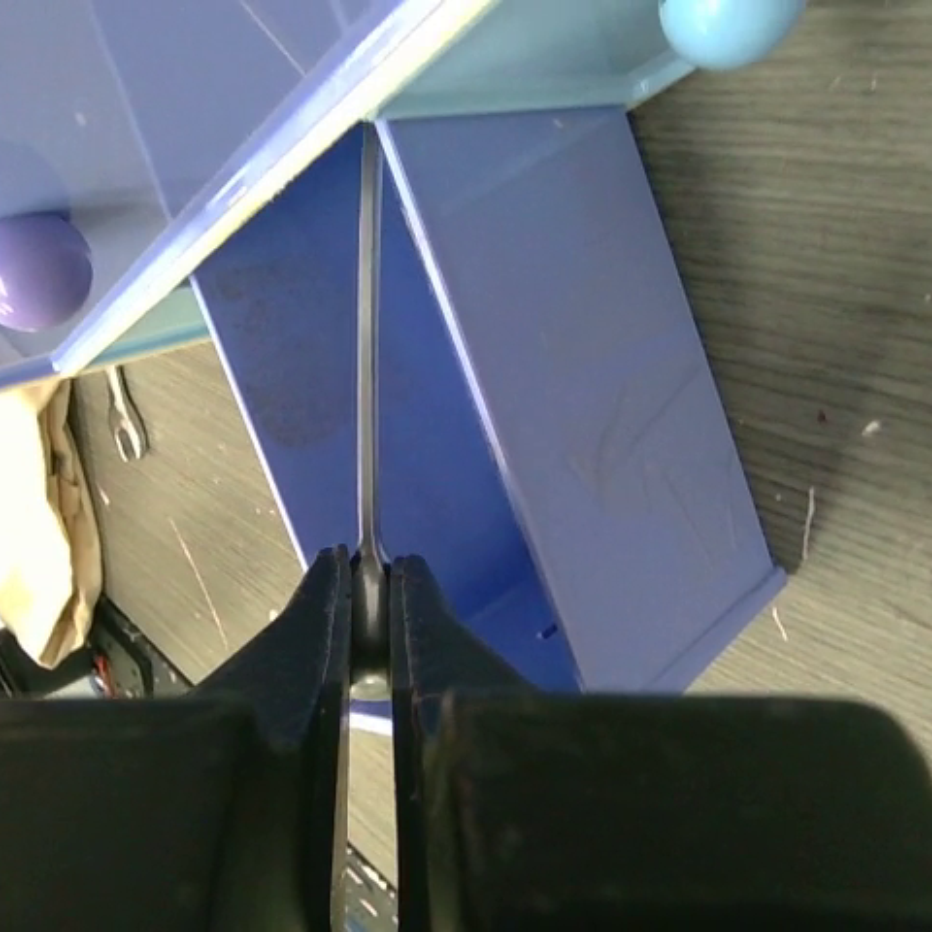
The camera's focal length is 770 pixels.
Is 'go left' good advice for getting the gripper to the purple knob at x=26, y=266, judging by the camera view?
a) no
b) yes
b

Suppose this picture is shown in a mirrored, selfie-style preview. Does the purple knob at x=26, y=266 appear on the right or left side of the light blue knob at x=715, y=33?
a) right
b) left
a

